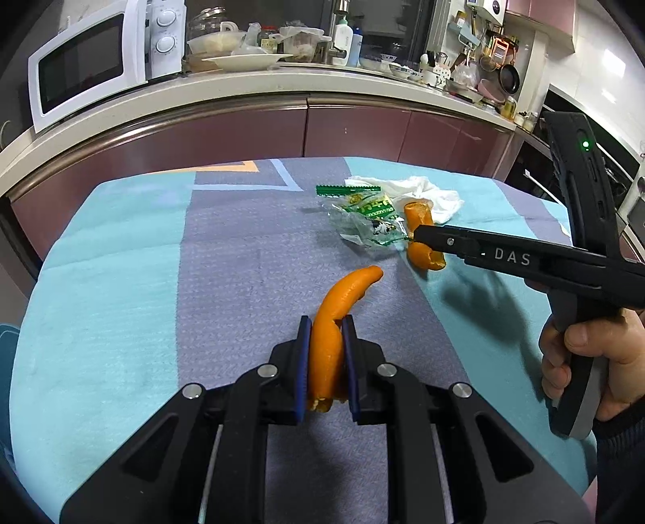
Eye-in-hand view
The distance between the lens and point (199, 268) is 6 inches.
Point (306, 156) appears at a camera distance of 21 inches.
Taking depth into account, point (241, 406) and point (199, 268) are 5 inches apart.
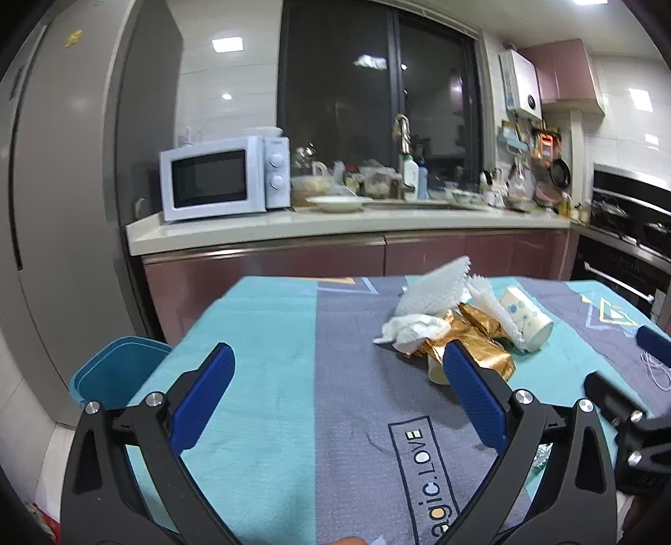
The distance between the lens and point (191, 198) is 29 inches.
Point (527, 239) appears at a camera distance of 39 inches.
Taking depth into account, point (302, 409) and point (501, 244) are 41 inches apart.
